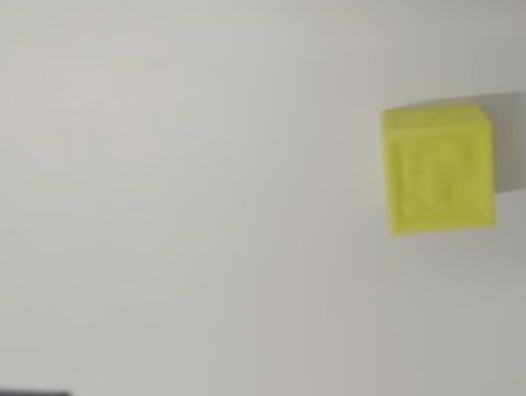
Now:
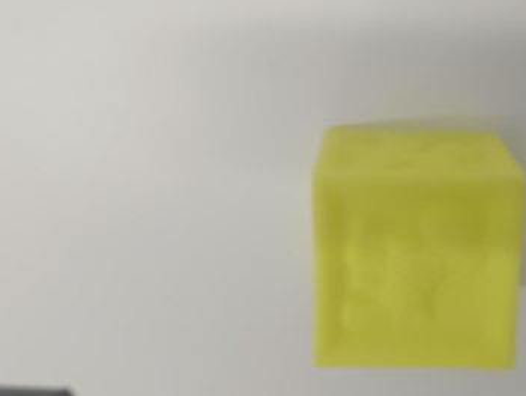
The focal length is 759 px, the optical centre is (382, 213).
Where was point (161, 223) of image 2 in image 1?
[291, 176]
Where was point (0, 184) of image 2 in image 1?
[200, 162]
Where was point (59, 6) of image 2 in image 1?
[230, 59]
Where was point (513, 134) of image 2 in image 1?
[487, 106]
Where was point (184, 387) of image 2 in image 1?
[309, 273]
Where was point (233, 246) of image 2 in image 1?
[333, 185]
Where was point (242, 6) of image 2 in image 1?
[330, 49]
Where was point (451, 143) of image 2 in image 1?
[452, 113]
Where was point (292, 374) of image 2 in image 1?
[371, 259]
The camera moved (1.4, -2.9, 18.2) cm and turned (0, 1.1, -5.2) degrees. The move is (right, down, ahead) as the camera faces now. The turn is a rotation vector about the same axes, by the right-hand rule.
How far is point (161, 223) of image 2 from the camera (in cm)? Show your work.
In image 1: (291, 176)
Lens distortion: small
Corrected for the turn = (291, 176) rotated by (0, -1.1, 5.2) degrees = (280, 167)
Parallax in x = 280 − 161 = 119 px
Pixels from centre = 280 − 382 = -102 px
Depth = (focal length × move right − pixels from centre × move ahead) ÷ parallax = (759 × 1.4 − (-102) × 18.2) ÷ 119 = (1062.6 − (-1856.4)) ÷ 119 = 2919 ÷ 119 = 24.5 cm
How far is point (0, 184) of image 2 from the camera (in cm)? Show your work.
In image 1: (200, 162)
Lens distortion: small
Corrected for the turn = (200, 162) rotated by (0, -1.1, 5.2) degrees = (190, 145)
Parallax in x = 190 − 0 = 190 px
Pixels from centre = 190 − 382 = -192 px
Depth = (focal length × move right − pixels from centre × move ahead) ÷ parallax = (759 × 1.4 − (-192) × 18.2) ÷ 190 = (1062.6 − (-3494.4)) ÷ 190 = 4557 ÷ 190 = 24.0 cm
